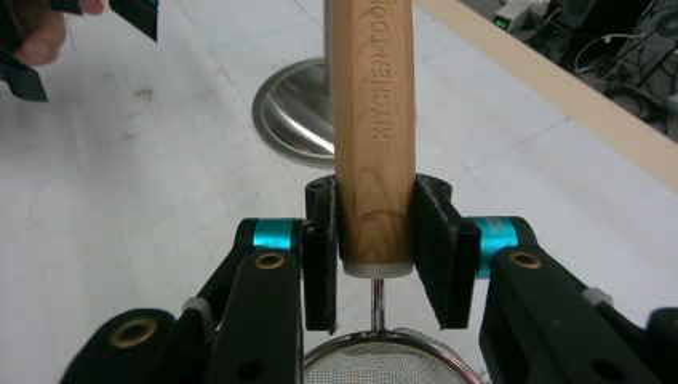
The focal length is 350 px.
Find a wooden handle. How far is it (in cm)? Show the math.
Location: (373, 55)
Endpoints: (334, 139), (412, 138)
Size in pixels = sqrt((412 - 334)^2 + (139 - 138)^2) = 78 px
Actual size: about 2.2 cm
Distance from the camera = focal length * actual size / size in pixels = 350 * 2.2 / 78 = 9.9 cm
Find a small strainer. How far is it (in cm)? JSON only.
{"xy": [379, 356], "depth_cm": 8.6}
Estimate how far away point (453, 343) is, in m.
0.203
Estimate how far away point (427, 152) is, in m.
0.291
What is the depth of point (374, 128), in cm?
9.7
